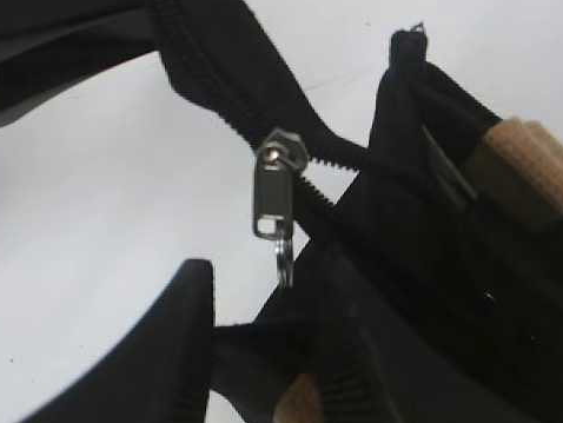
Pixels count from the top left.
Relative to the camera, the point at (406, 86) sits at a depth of 14.1 centimetres.
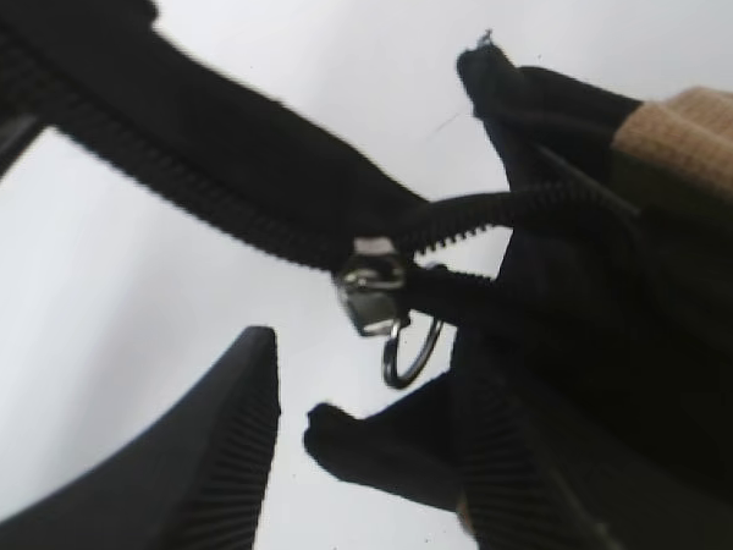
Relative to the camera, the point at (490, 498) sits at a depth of 9.5 centimetres.
